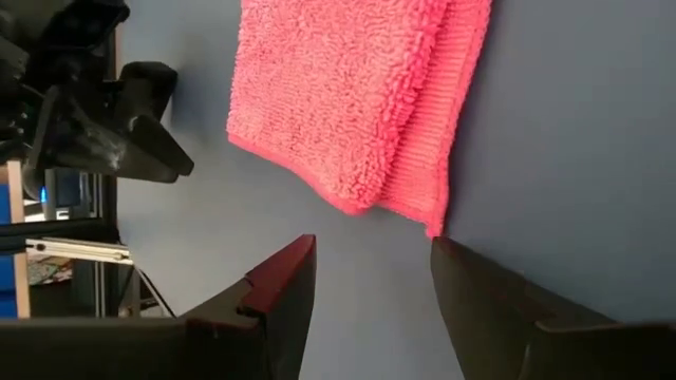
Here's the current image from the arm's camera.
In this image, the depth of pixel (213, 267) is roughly two hundred fifty-nine millimetres.
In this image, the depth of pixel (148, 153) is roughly two hundred forty-three millimetres.
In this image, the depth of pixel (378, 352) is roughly one hundred thirty-nine millimetres.
